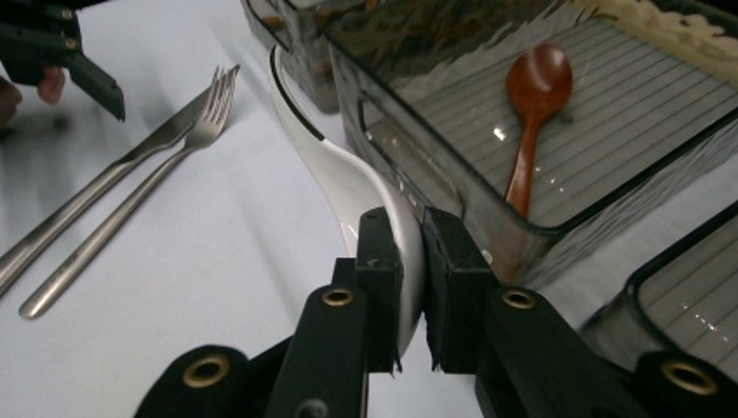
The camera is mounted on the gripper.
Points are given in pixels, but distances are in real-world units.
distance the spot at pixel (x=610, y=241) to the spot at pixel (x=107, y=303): 11in
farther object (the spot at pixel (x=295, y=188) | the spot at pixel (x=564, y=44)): The spot at pixel (x=564, y=44)
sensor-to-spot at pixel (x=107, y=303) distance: 8in
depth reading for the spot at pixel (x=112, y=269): 8in
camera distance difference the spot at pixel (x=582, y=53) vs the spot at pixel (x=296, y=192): 2in
